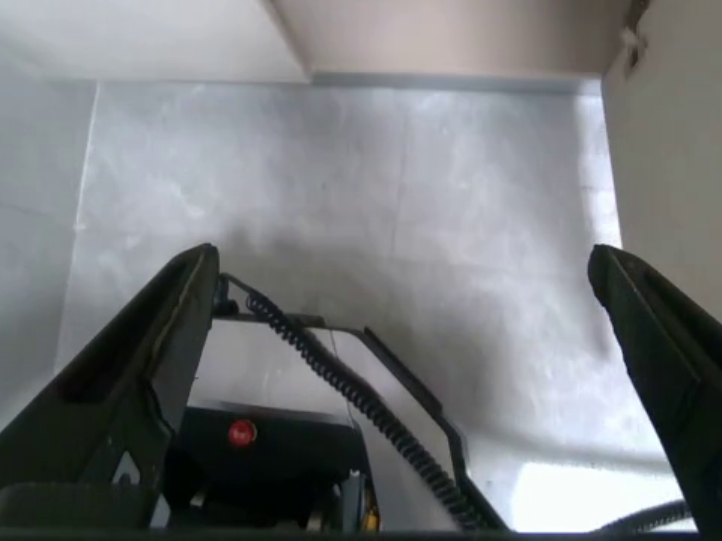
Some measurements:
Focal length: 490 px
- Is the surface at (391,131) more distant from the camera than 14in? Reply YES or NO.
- YES
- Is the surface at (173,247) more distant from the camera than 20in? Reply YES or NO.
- YES
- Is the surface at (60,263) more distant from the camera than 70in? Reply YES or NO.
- NO
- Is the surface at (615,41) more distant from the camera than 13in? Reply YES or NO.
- YES
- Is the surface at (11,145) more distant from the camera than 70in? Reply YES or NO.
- NO
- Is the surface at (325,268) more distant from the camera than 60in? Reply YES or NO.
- NO
